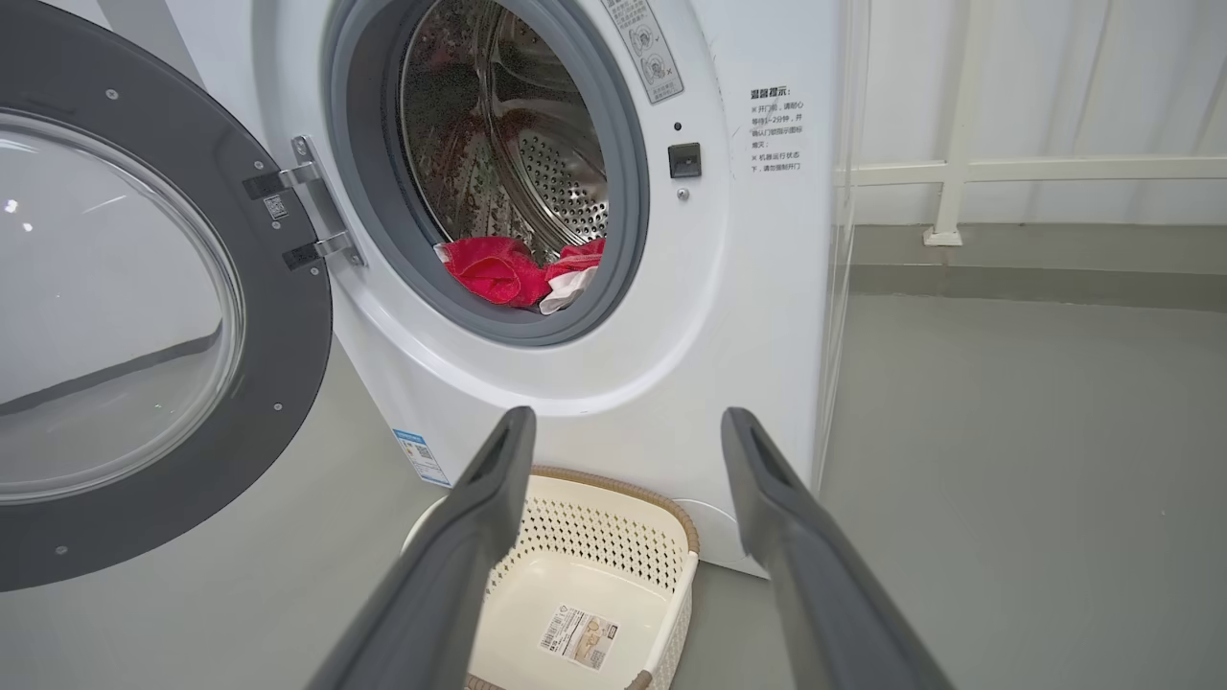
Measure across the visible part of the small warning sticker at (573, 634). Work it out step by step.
Real span ~ 8.1 cm
Edges: (549, 625), (611, 648)
Apparent span = sqrt((611 - 549)**2 + (648 - 625)**2) = 66 px
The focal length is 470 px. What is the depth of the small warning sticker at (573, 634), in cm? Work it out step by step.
Depth = focal length * real span / apparent span = 470 * 8.1 / 66 = 57.7 cm
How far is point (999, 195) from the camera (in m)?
1.059
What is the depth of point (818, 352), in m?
0.351
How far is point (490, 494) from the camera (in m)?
0.081
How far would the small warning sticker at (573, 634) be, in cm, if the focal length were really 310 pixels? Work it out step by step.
Depth = focal length * real span / apparent span = 310 * 8.1 / 66 = 38.0 cm
